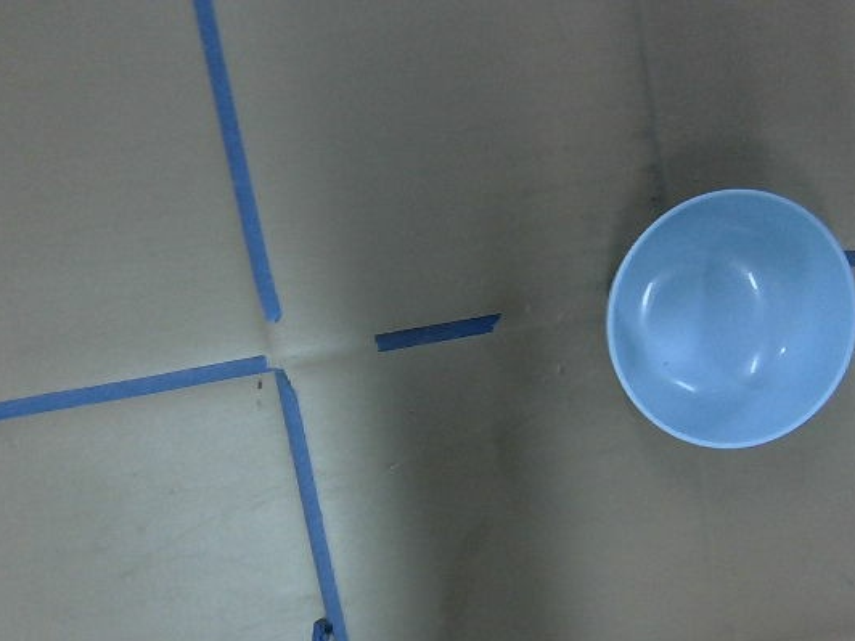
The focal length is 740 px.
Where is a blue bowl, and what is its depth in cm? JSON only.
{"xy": [732, 322], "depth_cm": 43.2}
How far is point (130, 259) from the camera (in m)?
0.413
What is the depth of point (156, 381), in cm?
42.3
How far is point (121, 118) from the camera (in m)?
0.402
